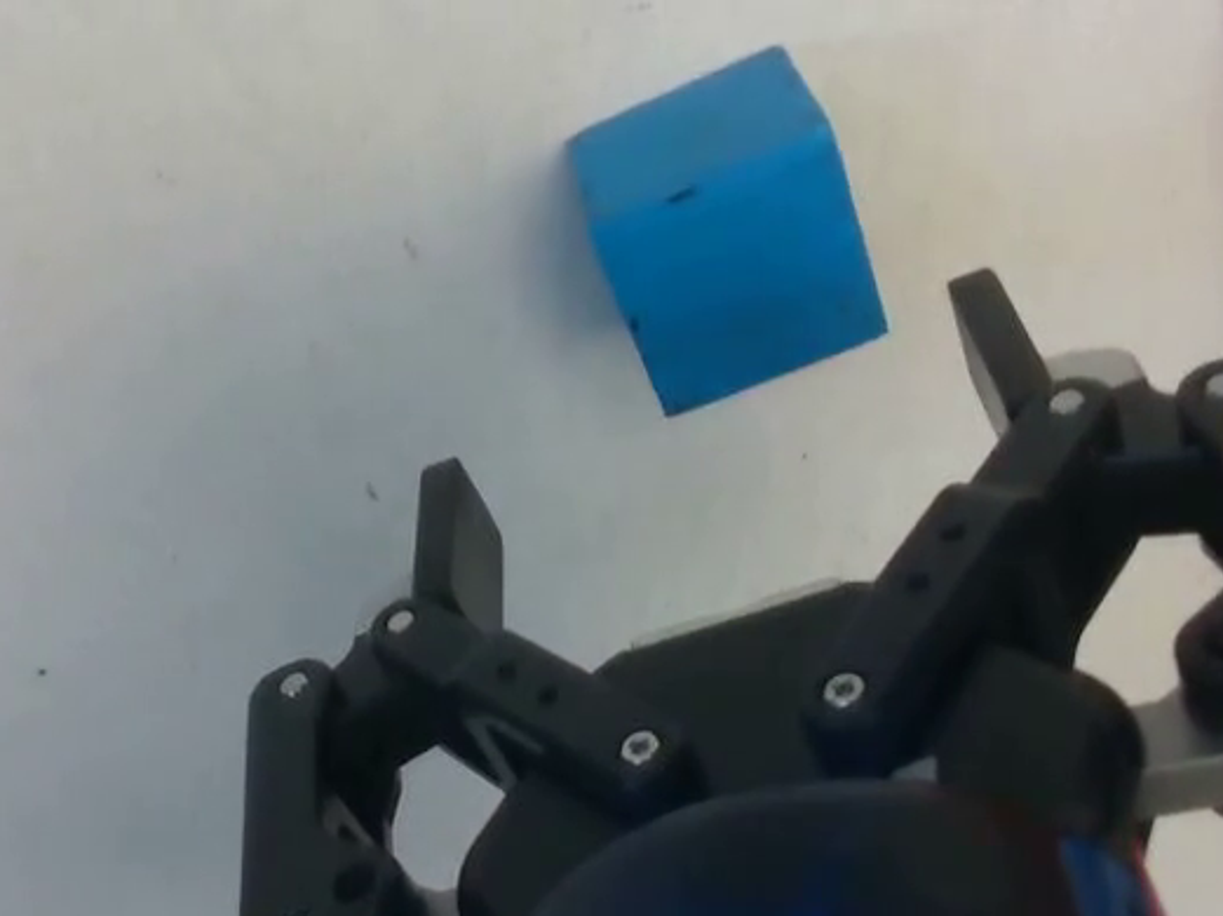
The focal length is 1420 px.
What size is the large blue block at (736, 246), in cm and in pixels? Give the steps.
Real span ~ 6.6 cm
Opposite edges: (675, 92), (786, 371)
Apparent span = sqrt((786 - 675)**2 + (371 - 92)**2) = 300 px
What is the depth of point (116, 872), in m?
0.47
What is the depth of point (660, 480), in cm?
38.1
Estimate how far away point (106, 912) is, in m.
0.48
